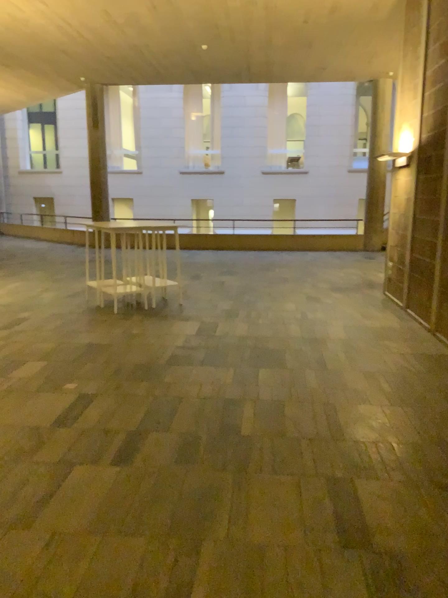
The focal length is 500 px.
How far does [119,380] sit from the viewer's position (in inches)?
168

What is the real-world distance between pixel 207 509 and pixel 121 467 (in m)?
0.65

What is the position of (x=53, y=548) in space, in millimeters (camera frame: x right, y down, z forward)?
(-764, 1156, 2252)

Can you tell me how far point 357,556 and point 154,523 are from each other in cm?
96

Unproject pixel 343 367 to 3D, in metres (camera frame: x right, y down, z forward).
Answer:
(1.11, 0.69, 4.64)

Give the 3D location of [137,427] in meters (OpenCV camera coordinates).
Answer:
(-0.59, 0.92, 3.42)

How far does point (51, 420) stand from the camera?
352 cm

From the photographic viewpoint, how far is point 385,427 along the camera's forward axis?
3451mm

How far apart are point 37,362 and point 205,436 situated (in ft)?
7.05

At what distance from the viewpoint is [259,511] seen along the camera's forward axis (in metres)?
2.53

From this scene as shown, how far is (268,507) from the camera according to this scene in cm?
256

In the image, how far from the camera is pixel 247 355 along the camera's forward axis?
4.97 m

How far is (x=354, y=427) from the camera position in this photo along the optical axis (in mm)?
3441

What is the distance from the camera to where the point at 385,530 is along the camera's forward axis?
2387mm

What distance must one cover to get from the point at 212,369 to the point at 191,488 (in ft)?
6.22

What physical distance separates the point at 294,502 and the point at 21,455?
5.50ft

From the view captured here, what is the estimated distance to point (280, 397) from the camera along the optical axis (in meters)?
3.94
